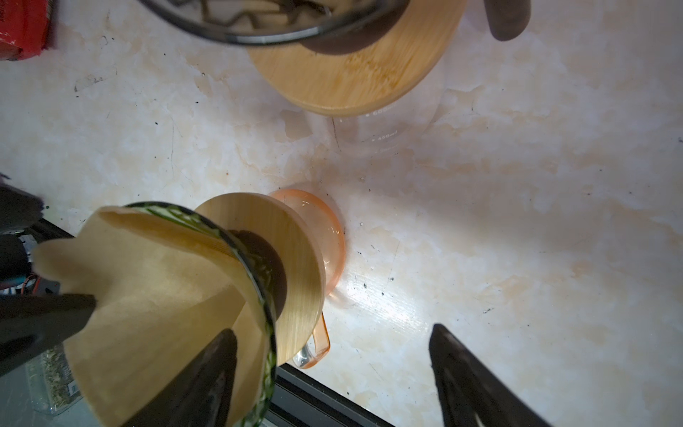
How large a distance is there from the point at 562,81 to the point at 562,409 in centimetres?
24.4

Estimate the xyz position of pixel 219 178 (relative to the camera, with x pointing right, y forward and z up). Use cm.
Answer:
(-11.9, 25.4, 2.5)

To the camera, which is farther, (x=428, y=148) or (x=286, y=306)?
(x=428, y=148)

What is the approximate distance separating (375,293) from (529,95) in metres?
0.199

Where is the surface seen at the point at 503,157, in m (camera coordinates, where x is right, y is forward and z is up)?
(0.140, 0.195, 0.035)

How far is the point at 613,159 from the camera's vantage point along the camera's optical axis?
179mm

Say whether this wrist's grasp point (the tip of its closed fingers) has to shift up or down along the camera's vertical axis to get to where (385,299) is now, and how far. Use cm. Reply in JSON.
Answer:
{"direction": "down", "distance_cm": 3.4}

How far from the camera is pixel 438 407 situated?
0.710 ft

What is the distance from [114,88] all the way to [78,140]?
0.082 m

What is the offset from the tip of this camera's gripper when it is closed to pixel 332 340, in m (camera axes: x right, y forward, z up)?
(0.002, 0.141, -0.076)

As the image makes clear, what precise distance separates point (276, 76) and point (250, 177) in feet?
0.506

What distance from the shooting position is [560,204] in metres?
0.188

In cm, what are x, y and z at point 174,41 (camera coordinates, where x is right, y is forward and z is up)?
(-17.0, 25.8, 16.3)

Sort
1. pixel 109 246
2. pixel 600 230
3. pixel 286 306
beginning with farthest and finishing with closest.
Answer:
pixel 600 230 → pixel 286 306 → pixel 109 246

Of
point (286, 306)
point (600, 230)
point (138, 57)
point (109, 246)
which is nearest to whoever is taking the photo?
point (109, 246)

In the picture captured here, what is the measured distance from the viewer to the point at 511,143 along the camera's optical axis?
193 millimetres

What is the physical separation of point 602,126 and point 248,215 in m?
0.262

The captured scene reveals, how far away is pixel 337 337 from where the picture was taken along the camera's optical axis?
0.234 m

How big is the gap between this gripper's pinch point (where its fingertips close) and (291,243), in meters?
0.054

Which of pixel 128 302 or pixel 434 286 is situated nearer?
pixel 128 302

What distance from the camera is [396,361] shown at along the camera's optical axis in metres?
0.223

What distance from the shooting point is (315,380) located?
0.243 metres

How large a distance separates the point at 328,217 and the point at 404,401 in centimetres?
17.6

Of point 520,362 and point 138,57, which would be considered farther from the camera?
point 138,57

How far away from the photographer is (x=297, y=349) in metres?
0.137

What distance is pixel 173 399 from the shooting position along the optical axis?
63mm

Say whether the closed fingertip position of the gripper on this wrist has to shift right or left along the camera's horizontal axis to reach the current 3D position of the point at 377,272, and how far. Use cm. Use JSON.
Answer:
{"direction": "right", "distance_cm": 4.4}
